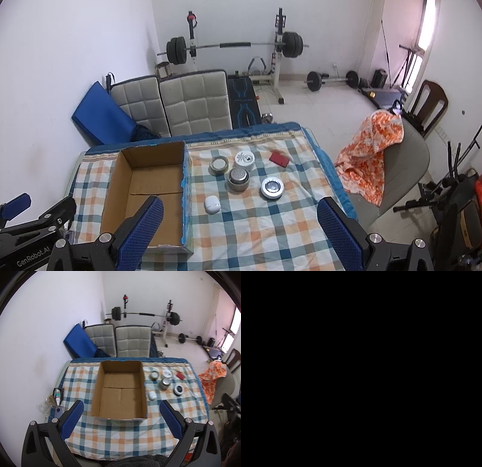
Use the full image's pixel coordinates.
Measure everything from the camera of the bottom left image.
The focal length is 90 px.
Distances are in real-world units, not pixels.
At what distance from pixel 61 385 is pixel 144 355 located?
3.169 ft

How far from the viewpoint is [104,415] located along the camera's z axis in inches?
18.30

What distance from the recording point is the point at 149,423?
1.393ft

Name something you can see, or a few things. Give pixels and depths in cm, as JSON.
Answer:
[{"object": "plastic wrapper", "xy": [44, 405], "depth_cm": 46.1}, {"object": "tape roll", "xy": [154, 375], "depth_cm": 59.4}, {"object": "checked tablecloth", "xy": [120, 437], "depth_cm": 39.0}, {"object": "white round lid", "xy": [167, 373], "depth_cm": 57.6}, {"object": "grey metal tin", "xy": [164, 383], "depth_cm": 51.9}, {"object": "tube", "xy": [57, 396], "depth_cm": 51.6}]

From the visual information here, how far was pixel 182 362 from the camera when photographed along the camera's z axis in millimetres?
645

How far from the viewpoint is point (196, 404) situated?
0.439 meters

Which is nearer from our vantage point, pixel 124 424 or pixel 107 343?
pixel 124 424

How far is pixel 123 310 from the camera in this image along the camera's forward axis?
69.30 inches

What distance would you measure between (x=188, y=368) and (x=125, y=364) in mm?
517

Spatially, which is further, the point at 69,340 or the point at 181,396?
the point at 69,340

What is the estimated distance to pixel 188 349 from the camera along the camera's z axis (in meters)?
1.929

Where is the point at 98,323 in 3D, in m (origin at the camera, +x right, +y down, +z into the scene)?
(-0.441, -0.976, 1.599)

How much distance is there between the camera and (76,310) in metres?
0.792

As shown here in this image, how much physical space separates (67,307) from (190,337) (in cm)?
319.3

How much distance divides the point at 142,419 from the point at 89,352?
0.927 meters

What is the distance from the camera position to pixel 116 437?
0.389 m

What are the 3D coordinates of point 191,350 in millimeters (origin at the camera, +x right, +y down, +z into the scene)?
(1904, -601, 1906)

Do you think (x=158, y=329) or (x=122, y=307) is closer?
(x=122, y=307)
